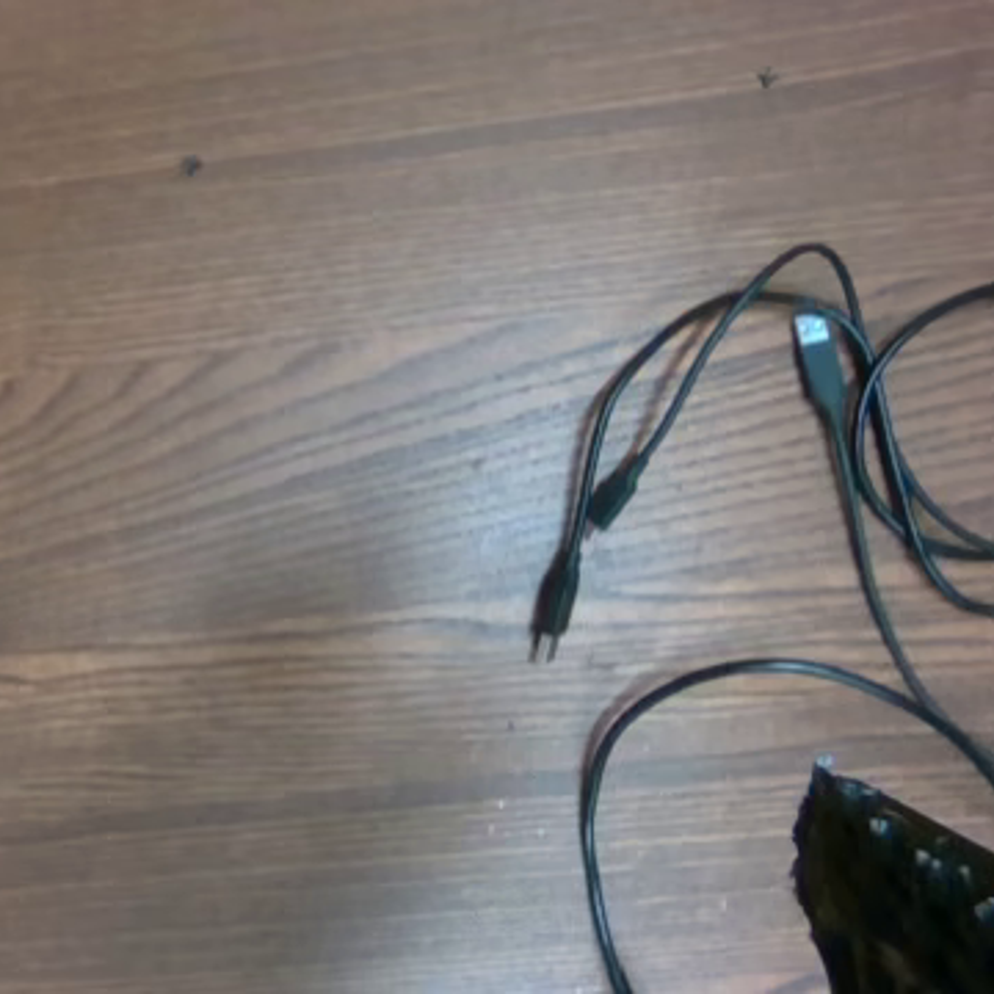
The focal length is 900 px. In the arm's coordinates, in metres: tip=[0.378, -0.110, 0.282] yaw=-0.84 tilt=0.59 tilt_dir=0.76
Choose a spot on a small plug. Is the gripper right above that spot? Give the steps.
Small plug: pixel (614, 492)
Going straight down, the gripper lands at: (384, 669)
Error right in the image ≈ 0.098 m
Error up in the image ≈ 0.075 m
Image right, in the arm's axes = (cos(yaw), sin(yaw)) = (cos(-0.84), sin(-0.84)) = (0.667, -0.745)
Image up, in the arm's axes = (-sin(yaw), cos(yaw)) = (0.745, 0.667)
Move = error right · image right + error up · image up = 0.098 · (0.667, -0.745) + 0.075 · (0.745, 0.667) = (0.121, -0.023) m
Target = tip + move = (0.378, -0.110) + (0.121, -0.023) = (0.499, -0.133) m
Distance to move = √(0.121² + (-0.023)²) = 0.123 m
Lined up (within 0.02 m)? 0.123 ≥ 0.02, so no
